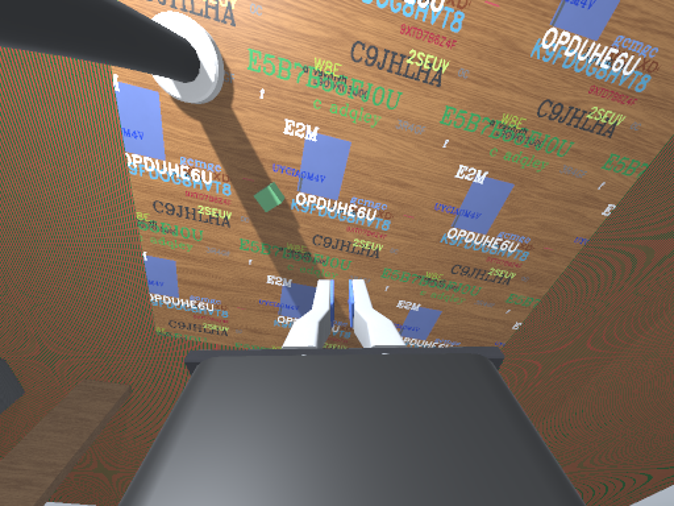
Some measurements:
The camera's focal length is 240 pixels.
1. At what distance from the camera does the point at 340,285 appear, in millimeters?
The depth is 475 millimetres.
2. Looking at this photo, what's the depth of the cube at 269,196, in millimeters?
Close to 361 millimetres.
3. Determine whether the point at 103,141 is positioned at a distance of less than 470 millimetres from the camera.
No.
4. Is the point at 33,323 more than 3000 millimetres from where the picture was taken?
No.
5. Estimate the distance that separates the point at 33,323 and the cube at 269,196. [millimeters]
They're about 2193 millimetres apart.
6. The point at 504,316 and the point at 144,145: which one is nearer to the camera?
Looks like the point at 144,145.
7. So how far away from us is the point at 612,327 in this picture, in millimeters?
1505 millimetres from the camera.
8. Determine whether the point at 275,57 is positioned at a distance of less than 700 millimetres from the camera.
Yes.
